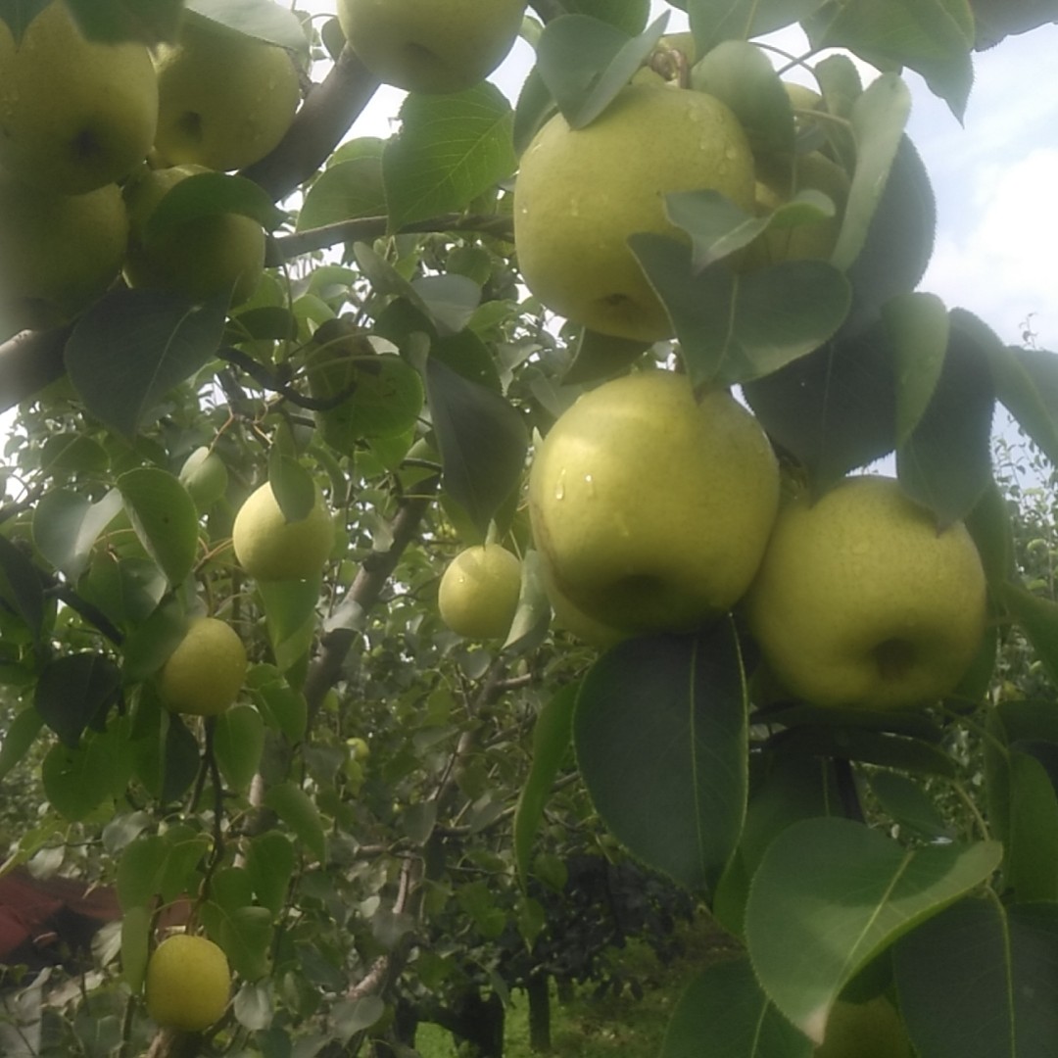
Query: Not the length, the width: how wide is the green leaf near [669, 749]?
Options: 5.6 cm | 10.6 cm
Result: 5.6 cm
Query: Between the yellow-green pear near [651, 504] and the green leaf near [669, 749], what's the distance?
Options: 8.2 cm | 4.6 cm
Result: 8.2 cm
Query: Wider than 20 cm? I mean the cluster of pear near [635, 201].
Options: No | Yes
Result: No
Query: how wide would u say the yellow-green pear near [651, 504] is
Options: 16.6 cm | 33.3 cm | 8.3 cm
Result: 8.3 cm
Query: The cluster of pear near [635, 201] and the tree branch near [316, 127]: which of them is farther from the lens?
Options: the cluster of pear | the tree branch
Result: the tree branch
